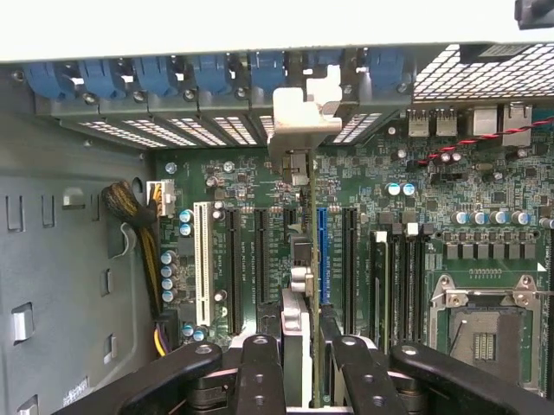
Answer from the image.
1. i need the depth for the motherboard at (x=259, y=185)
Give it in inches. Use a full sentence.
In this image, the depth of the motherboard at (x=259, y=185) is roughly 9.5 in.
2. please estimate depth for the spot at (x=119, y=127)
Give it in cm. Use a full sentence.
Seen from the camera, the spot at (x=119, y=127) lies at a depth of 16.0 cm.
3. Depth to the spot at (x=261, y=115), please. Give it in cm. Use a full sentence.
The distance from the camera to the spot at (x=261, y=115) is 14.3 cm.
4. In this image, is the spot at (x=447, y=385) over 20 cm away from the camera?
No
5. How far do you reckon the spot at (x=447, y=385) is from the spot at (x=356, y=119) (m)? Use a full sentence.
The 3D distance between the spot at (x=447, y=385) and the spot at (x=356, y=119) comes to 0.111 m.
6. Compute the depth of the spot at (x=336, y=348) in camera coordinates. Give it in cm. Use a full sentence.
Measured from the camera, the spot at (x=336, y=348) is 10.1 cm away.
